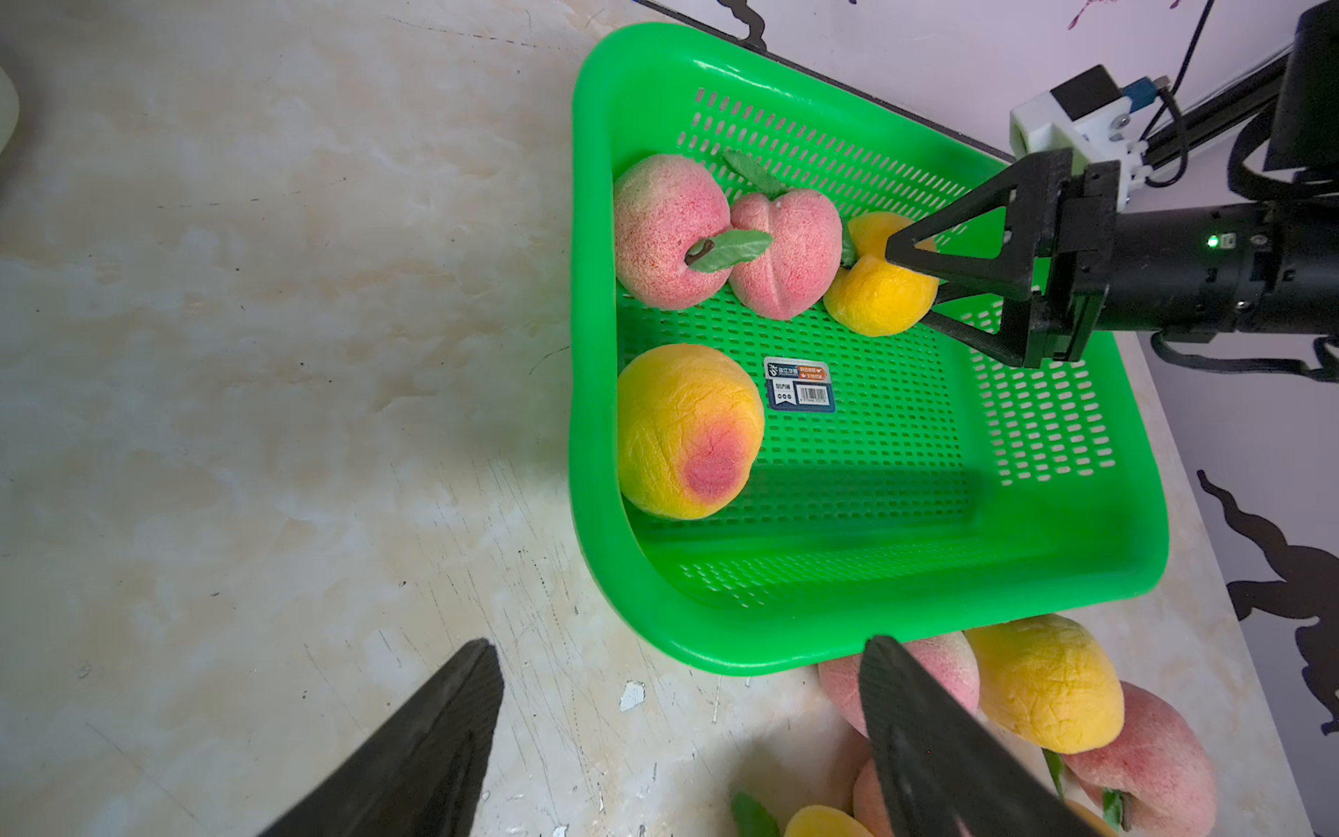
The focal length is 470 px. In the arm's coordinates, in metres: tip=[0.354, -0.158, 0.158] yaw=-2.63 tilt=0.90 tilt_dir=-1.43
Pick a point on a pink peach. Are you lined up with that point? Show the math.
Pink peach: at (671, 207)
Spot straight below the gripper: (545, 624)
Offset right in the image: about 0.029 m
Offset up in the image: about 0.171 m
Image right, in the arm's axes = (cos(yaw), sin(yaw)) = (cos(-2.63), sin(-2.63)) = (-0.872, -0.490)
Image up, in the arm's axes = (-sin(yaw), cos(yaw)) = (0.490, -0.872)
Move = offset right * image right + offset up * image up = 0.029 * (-0.872, -0.490) + 0.171 * (0.490, -0.872) = (0.059, -0.163) m
Target = tip + move = (0.354, -0.158) + (0.059, -0.163) = (0.413, -0.321) m
Length of the move = sqrt(0.059^2 + (-0.163)^2) = 0.173 m
Lined up (within 0.02 m)? 0.173 >= 0.02, so no
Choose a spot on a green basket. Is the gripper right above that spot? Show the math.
Green basket: at (955, 503)
Spot straight below the gripper: (545, 624)
Offset right in the image: about 0.292 m
Offset up in the image: about 0.068 m
Image right, in the arm's axes = (cos(yaw), sin(yaw)) = (cos(-2.63), sin(-2.63)) = (-0.872, -0.490)
Image up, in the arm's axes = (-sin(yaw), cos(yaw)) = (0.490, -0.872)
Move = offset right * image right + offset up * image up = 0.292 * (-0.872, -0.490) + 0.068 * (0.490, -0.872) = (-0.221, -0.202) m
Target = tip + move = (0.354, -0.158) + (-0.221, -0.202) = (0.133, -0.360) m
Length of the move = sqrt((-0.221)^2 + (-0.202)^2) = 0.299 m
Lined up (within 0.02 m)? 0.299 >= 0.02, so no
